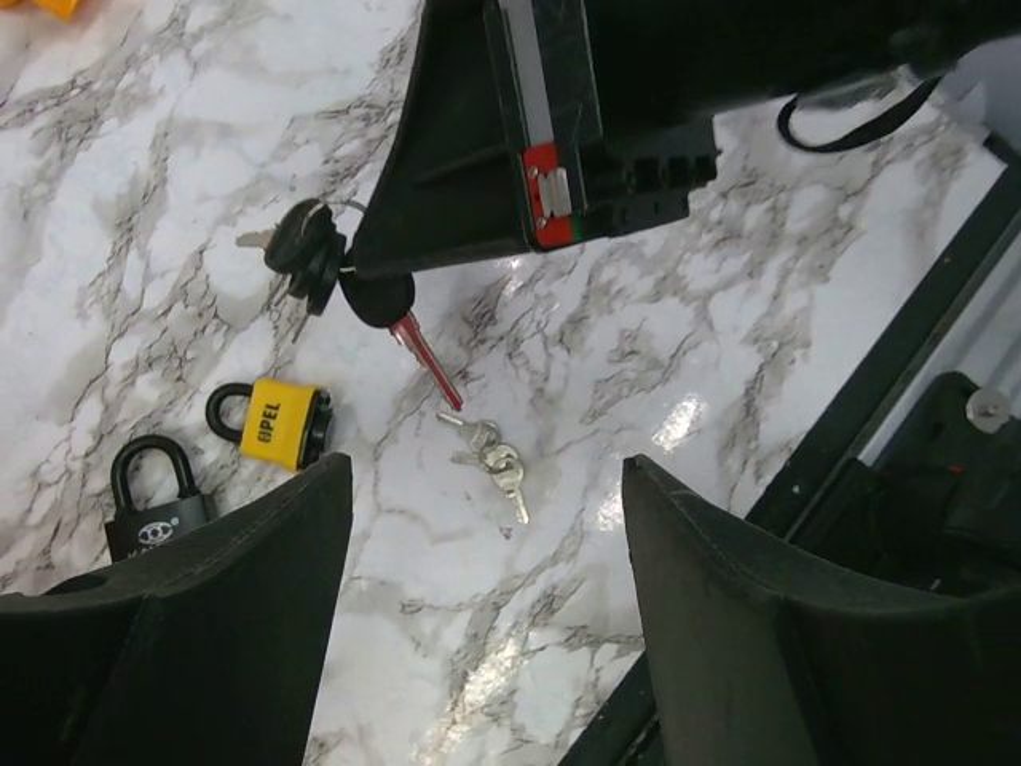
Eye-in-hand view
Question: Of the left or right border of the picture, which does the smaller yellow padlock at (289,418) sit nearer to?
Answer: Left.

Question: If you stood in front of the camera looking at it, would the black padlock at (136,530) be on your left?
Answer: No.

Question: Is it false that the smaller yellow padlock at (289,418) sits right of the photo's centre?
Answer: Yes.

